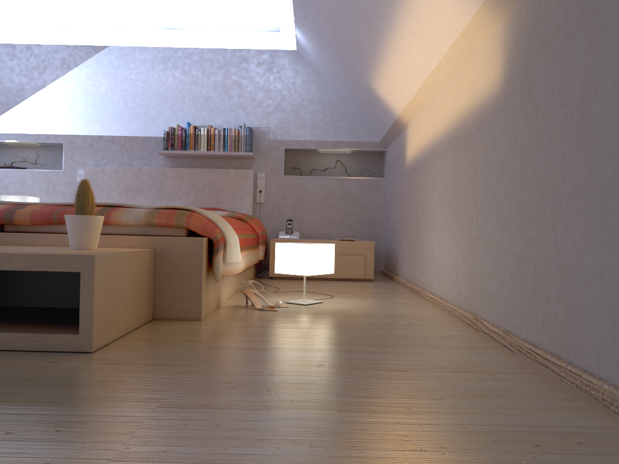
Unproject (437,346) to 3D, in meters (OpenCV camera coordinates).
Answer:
(0.45, 0.40, 1.89)

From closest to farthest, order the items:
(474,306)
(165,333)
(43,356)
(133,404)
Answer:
1. (133,404)
2. (43,356)
3. (165,333)
4. (474,306)

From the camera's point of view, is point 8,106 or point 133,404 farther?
point 8,106

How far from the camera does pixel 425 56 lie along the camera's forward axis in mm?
2929

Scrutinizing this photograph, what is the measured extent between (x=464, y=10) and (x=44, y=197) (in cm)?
456

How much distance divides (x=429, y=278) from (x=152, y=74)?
3.62 meters

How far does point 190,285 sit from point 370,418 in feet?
4.41

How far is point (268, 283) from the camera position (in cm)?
407

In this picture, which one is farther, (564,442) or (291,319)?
(291,319)

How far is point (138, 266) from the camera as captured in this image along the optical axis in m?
2.10

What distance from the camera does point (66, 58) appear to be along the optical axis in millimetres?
5351

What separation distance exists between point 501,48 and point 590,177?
901 mm

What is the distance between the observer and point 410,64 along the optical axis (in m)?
3.18

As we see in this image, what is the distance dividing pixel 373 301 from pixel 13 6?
431cm

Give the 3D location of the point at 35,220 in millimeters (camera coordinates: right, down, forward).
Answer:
(-1222, -53, 2395)

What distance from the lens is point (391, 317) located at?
8.29 ft

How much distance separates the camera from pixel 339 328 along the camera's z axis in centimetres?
219

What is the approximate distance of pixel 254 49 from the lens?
17.5 ft

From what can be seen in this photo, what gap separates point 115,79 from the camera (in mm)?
5348

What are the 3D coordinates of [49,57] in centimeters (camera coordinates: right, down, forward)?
(-259, -174, 535)

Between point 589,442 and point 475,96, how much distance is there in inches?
67.9

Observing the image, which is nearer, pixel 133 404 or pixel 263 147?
pixel 133 404

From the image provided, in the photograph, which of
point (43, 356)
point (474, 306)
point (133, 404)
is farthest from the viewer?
point (474, 306)
